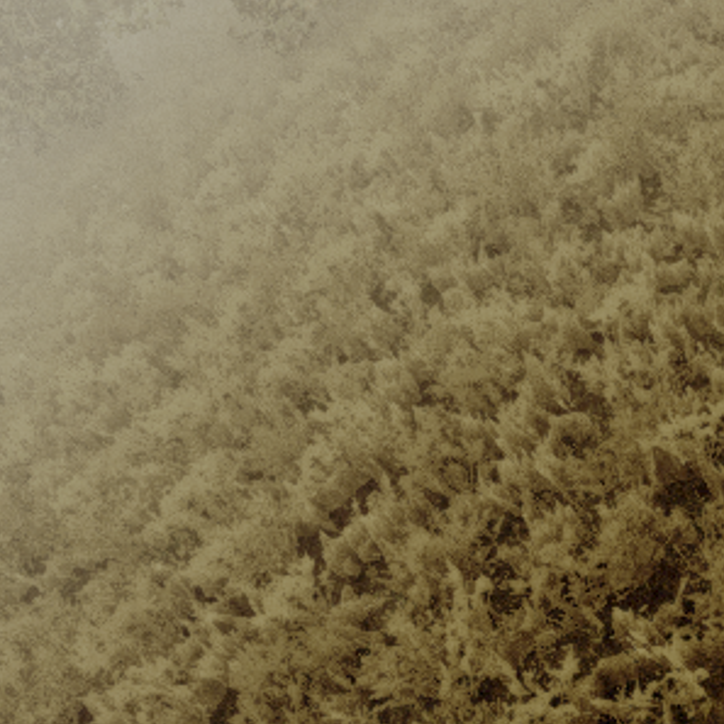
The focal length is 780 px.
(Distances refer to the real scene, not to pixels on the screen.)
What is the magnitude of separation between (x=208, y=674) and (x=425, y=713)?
1427 millimetres

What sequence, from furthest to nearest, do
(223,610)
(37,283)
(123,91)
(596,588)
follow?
(123,91)
(37,283)
(223,610)
(596,588)

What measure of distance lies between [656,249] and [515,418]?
1.68 m

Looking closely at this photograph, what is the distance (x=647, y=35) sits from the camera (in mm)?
6399

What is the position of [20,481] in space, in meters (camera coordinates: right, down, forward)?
(-3.32, 1.22, 8.04)

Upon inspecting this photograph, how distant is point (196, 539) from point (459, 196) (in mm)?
3485

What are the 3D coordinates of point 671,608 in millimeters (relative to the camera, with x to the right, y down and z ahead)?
(1502, 1196, 3560)

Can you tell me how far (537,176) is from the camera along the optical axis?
6256 millimetres

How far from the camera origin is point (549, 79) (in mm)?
7399

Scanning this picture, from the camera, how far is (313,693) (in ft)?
13.8

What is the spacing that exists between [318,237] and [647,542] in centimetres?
450

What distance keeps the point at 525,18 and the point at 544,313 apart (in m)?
3.84

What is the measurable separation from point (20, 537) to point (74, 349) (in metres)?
2.10

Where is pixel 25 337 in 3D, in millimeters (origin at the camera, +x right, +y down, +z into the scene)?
(-4084, -251, 10154)

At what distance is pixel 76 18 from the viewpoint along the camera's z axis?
12273mm

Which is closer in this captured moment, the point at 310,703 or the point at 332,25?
the point at 310,703

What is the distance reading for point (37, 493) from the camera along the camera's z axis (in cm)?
731

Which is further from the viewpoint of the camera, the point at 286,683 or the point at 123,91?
the point at 123,91

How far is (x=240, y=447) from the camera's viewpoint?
6629 millimetres

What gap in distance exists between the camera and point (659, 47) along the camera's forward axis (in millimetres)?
6475

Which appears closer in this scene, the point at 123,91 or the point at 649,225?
the point at 649,225

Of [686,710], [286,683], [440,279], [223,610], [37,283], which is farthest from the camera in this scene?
[37,283]

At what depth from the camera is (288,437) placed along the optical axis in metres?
5.92
